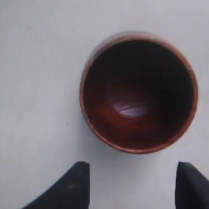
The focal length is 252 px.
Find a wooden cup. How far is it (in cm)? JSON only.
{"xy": [138, 94], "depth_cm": 20.3}
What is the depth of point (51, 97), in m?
0.214
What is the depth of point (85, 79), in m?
0.134
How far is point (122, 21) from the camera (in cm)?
20.4
